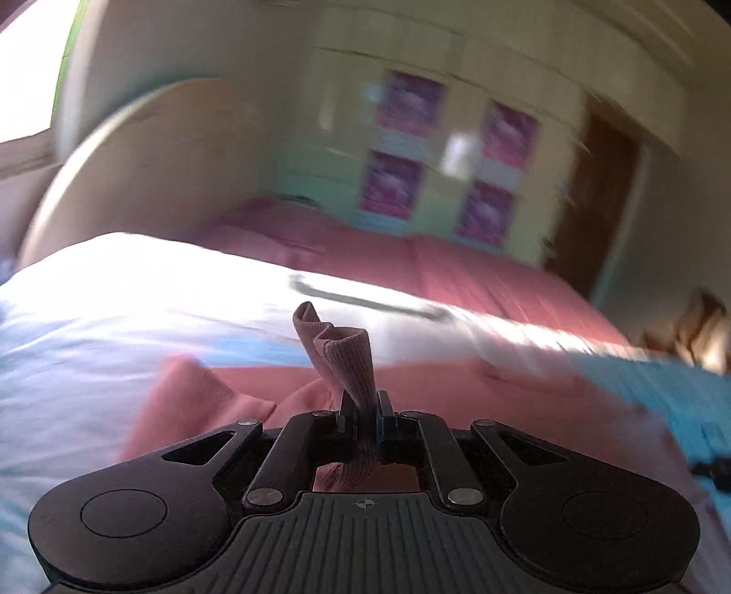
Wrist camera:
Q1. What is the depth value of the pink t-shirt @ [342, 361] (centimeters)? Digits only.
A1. 12.0

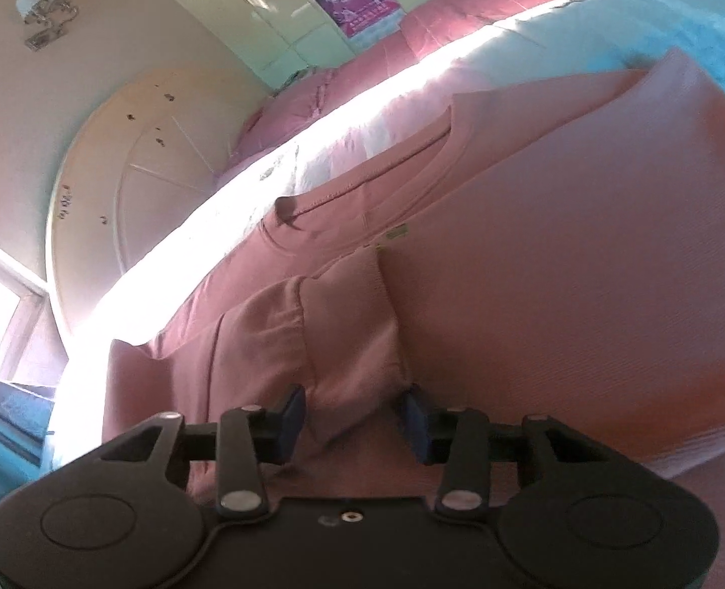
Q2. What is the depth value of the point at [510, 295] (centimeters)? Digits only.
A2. 15.3

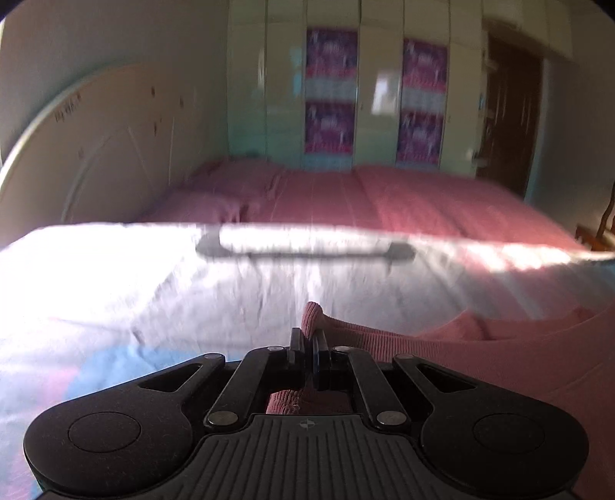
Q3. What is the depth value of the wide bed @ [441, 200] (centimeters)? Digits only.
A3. 116.8

